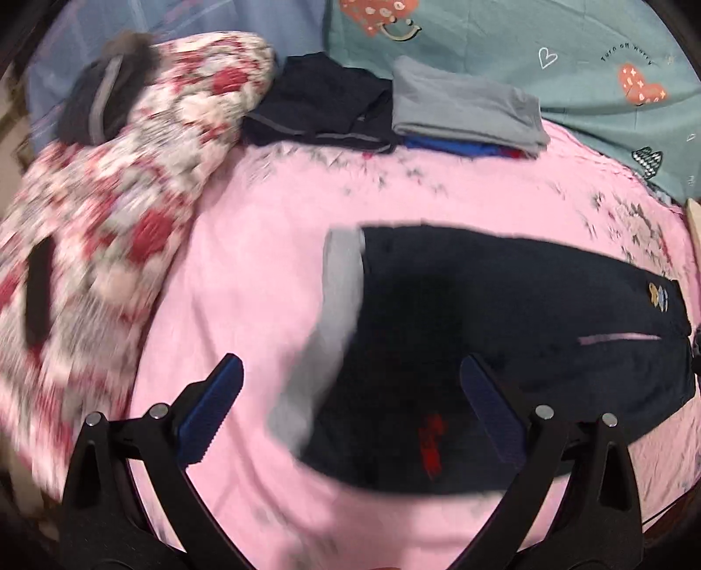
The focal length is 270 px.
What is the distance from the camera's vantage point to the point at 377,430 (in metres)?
0.181

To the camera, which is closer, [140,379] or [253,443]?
[253,443]

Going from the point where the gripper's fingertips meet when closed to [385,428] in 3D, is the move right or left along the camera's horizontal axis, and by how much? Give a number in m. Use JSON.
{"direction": "right", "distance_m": 0.027}

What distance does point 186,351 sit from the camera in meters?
0.238

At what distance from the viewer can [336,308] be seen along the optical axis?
0.760 feet

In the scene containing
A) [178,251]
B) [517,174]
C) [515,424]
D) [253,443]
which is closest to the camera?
[515,424]

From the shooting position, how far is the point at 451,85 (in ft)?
1.090

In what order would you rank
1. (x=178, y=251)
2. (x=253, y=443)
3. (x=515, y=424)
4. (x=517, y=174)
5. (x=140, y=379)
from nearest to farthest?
(x=515, y=424) < (x=253, y=443) < (x=140, y=379) < (x=178, y=251) < (x=517, y=174)

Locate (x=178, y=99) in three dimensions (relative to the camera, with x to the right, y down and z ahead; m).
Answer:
(-0.254, -0.265, 0.271)

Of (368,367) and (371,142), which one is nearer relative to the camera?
(368,367)

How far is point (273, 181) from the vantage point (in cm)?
34.8

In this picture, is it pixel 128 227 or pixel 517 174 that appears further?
pixel 517 174

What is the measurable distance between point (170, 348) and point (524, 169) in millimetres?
554

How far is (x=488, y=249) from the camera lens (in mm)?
264

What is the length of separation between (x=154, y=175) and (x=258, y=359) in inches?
10.15

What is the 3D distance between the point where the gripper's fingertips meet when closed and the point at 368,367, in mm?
81

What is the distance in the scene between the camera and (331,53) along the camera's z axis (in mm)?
427

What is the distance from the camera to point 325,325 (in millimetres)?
224

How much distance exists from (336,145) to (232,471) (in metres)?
0.428

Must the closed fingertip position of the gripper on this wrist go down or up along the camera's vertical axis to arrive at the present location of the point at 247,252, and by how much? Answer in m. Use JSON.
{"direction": "up", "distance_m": 0.065}

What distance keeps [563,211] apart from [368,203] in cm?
30.4

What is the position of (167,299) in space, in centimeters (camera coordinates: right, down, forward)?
(-21.9, 2.5, 26.8)

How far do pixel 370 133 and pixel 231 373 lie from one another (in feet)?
1.196

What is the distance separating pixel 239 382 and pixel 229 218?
0.276m

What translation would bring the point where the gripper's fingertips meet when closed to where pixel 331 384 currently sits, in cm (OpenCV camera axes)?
(-1.4, 4.7, 6.7)

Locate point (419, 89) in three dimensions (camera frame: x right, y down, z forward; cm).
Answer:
(10.5, -29.0, 32.9)

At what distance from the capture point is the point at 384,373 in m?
0.200
